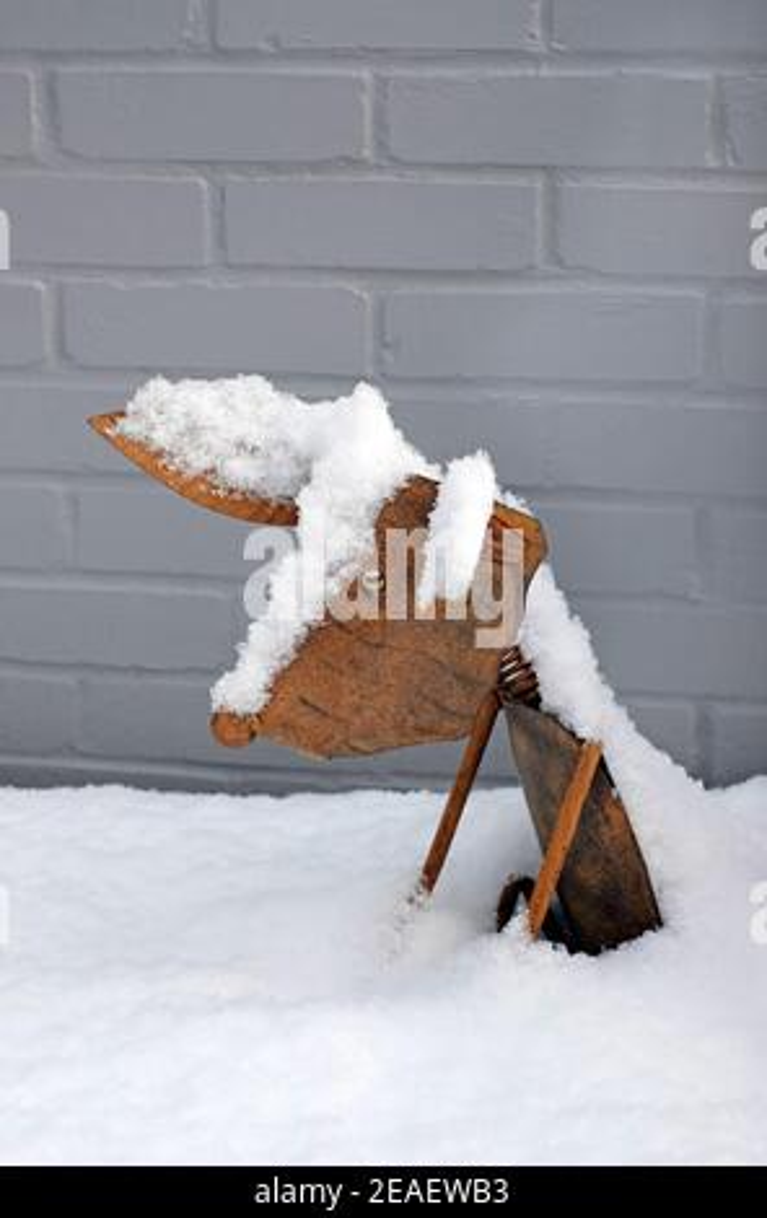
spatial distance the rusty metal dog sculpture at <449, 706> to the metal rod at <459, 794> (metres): 0.2
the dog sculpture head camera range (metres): 1.5
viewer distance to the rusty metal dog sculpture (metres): 1.6
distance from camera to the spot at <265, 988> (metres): 1.7
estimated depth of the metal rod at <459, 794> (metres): 1.7
